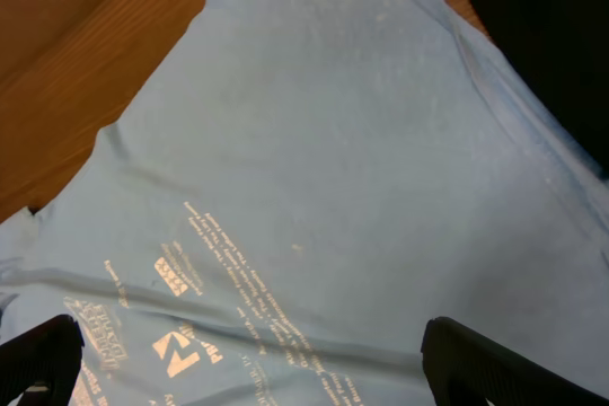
### Is the cloth at (336, 190) leftward or rightward of the gripper? Reply in plain English.
To bring the tool in line with the cloth at (336, 190), nudge it right.

### how far till the fingertips are even with the cloth at (336, 190)
(Unit: millimetres) Reply in plain English.
The cloth at (336, 190) lies ahead of the gripper tips, along the gripper axis, by 195 mm.

